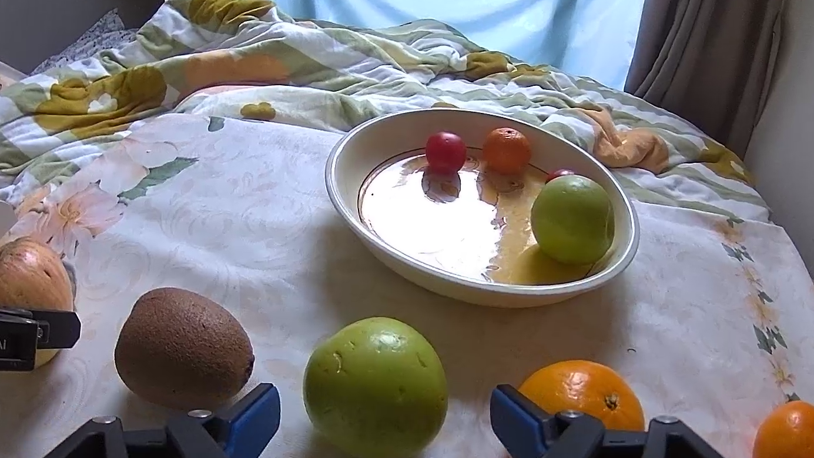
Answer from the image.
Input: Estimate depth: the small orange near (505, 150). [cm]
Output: 29.3 cm
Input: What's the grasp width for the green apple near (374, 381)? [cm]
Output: 5.0 cm
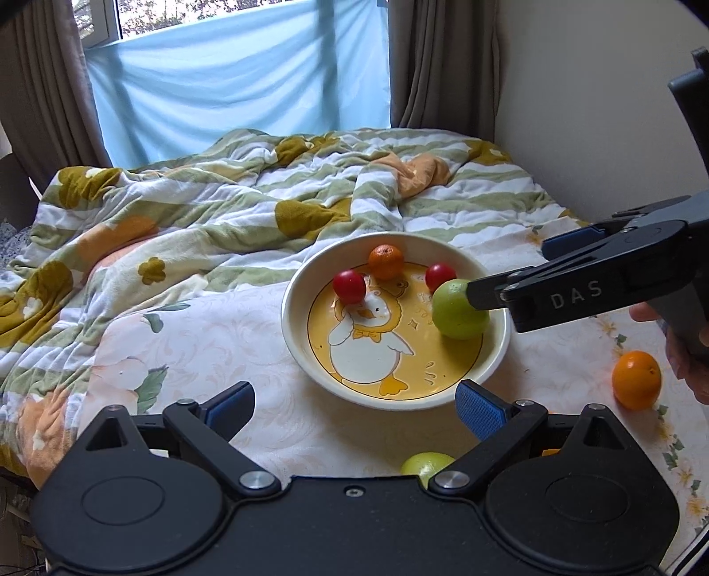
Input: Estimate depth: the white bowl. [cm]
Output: 31.0 cm
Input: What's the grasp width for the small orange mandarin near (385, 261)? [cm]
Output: 3.5 cm
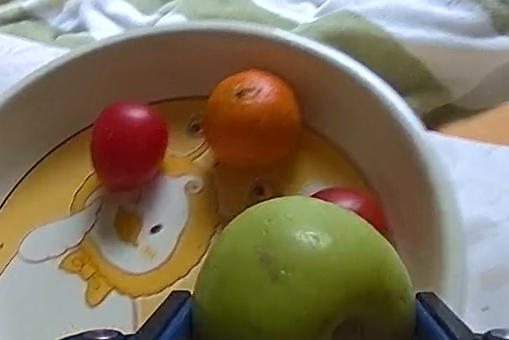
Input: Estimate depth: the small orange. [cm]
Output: 21.7 cm
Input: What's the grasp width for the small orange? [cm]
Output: 3.5 cm
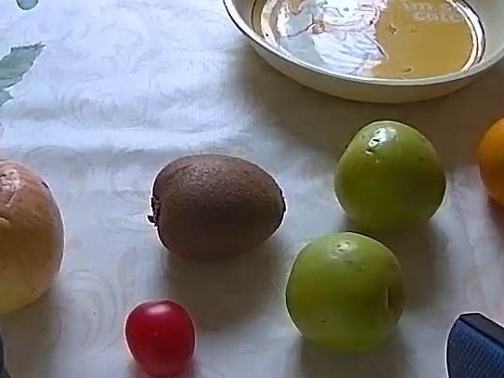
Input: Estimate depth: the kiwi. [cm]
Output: 31.1 cm
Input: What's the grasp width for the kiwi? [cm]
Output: 6.2 cm
